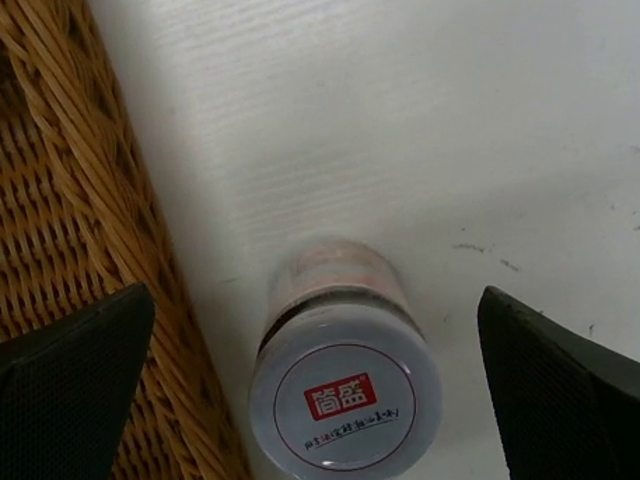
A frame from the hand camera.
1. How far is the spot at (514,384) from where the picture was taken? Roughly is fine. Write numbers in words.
twelve centimetres
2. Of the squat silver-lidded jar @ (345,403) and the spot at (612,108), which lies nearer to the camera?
the squat silver-lidded jar @ (345,403)
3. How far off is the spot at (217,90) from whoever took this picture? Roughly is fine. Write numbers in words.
twenty-four centimetres
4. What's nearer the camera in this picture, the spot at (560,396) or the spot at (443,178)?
the spot at (560,396)
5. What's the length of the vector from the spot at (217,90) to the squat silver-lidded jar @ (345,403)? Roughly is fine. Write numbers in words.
fourteen centimetres
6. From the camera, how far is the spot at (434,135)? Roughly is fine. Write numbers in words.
twenty-four centimetres
